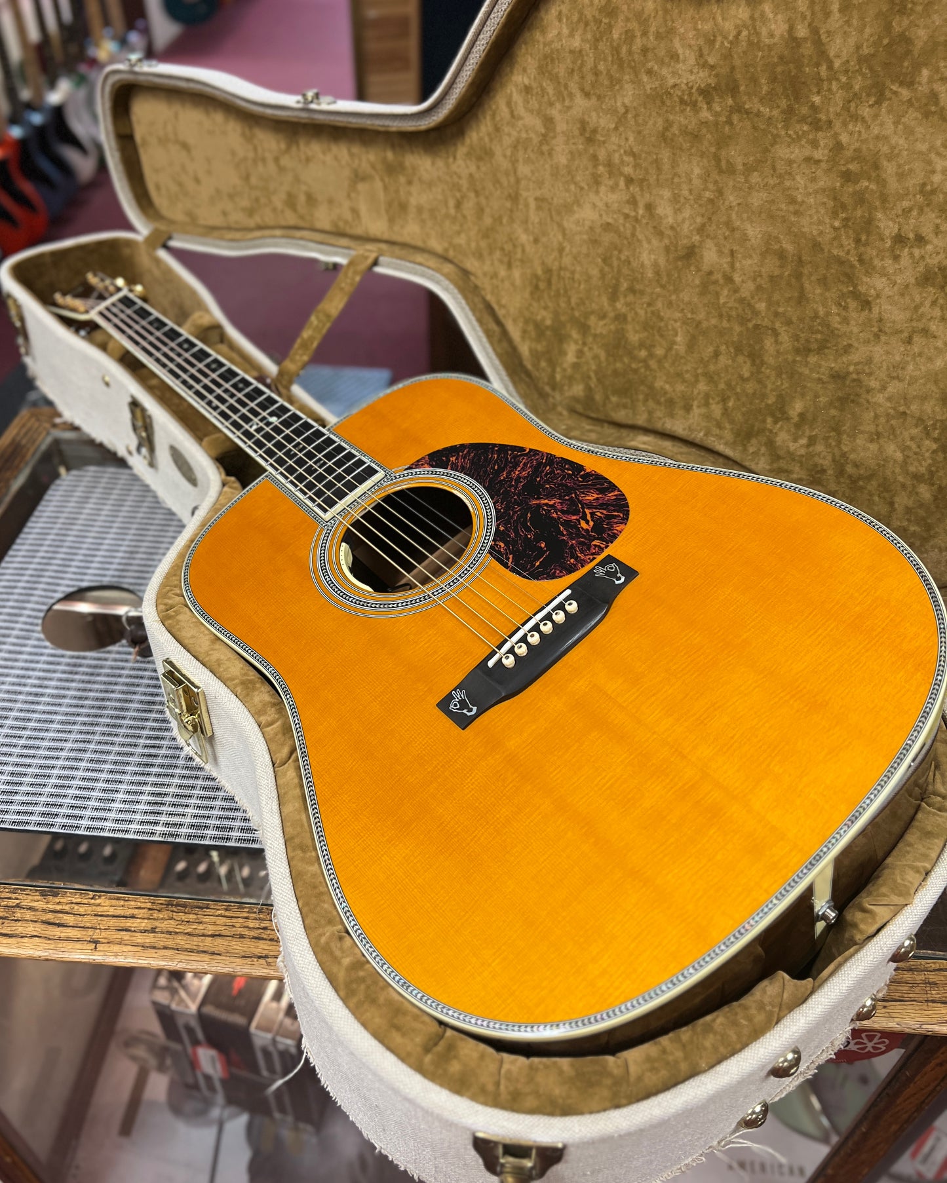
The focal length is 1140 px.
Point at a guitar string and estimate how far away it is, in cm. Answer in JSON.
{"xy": [320, 457], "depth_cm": 91.7}
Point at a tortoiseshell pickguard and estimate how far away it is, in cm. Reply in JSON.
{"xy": [539, 506], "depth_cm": 85.2}
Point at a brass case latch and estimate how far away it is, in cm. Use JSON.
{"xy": [186, 707], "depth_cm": 83.6}
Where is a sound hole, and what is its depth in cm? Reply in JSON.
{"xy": [407, 538], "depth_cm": 85.8}
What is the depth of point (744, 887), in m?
0.645
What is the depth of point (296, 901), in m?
0.707
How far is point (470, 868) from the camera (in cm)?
67.0
